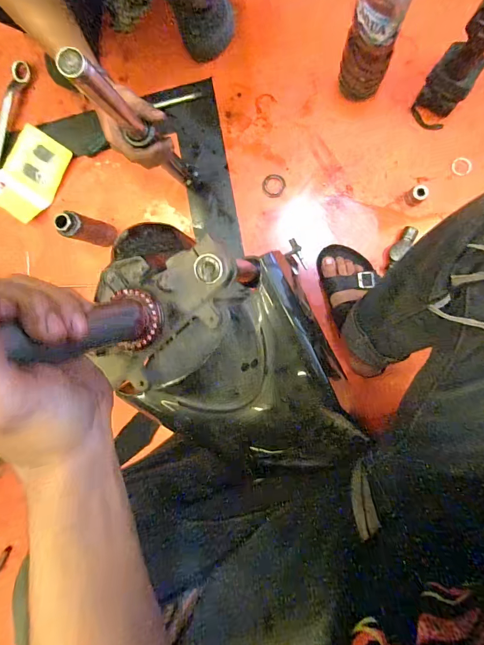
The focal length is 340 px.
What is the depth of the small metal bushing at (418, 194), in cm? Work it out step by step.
Opposite edges: (406, 203), (427, 187)
Actual size ≈ 5.4 cm
Size in pixels = √((427 - 406)² + (203 - 187)²) = 26 px
Depth = focal length · actual size / size in pixels = 340 · 5.4 / 26 = 70.6 cm
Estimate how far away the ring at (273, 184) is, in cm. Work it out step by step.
Opposite edges: (273, 173), (273, 198)
Actual size ≈ 5.4 cm
Size in pixels = 198 - 173 = 25 px
Depth = focal length · actual size / size in pixels = 340 · 5.4 / 25 = 73.4 cm
